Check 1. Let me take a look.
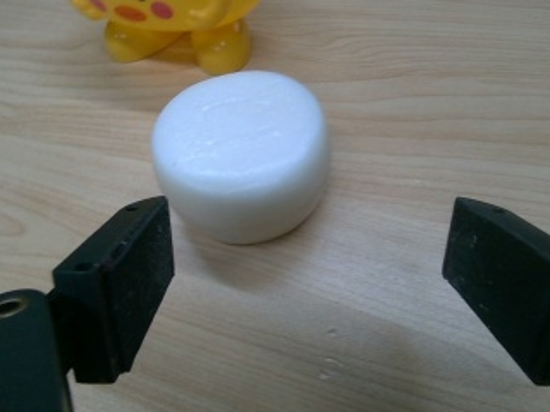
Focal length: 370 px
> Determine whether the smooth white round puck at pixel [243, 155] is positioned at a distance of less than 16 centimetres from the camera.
yep
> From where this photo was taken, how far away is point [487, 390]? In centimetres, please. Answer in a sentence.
Its depth is about 11.1 centimetres.
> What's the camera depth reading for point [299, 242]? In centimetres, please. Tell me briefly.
14.4 centimetres from the camera.
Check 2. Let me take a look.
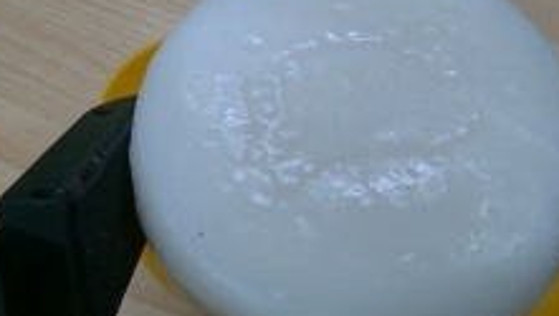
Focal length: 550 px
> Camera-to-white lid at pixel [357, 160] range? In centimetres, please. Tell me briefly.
Maybe 7.0 centimetres.
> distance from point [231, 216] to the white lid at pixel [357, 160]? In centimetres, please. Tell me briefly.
Best guess: 1.8 centimetres.
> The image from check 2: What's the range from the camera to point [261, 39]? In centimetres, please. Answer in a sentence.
The camera is 7.7 centimetres from point [261, 39].
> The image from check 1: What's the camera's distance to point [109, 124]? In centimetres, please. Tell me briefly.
Depth: 19.1 centimetres.
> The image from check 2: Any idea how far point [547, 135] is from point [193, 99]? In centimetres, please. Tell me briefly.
Close to 4.8 centimetres.
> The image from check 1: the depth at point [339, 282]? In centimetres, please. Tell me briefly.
About 13.4 centimetres.
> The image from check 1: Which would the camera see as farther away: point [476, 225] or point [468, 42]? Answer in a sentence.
That's point [468, 42].
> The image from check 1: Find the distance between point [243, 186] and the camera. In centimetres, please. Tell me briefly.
About 11.8 centimetres from the camera.
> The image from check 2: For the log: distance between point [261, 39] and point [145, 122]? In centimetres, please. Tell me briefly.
~2.0 centimetres
